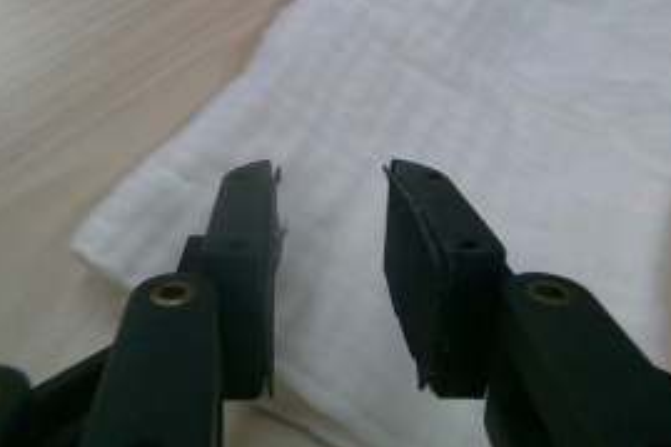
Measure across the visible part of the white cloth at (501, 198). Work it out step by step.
Actual size ≈ 15.9 cm
Edge pixels: (292, 5), (660, 346)
Apparent size = sqrt((660 - 292)^2 + (346 - 5)^2) = 502 px
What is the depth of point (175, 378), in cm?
5.9
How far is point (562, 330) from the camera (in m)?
0.06
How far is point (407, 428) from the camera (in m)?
0.13
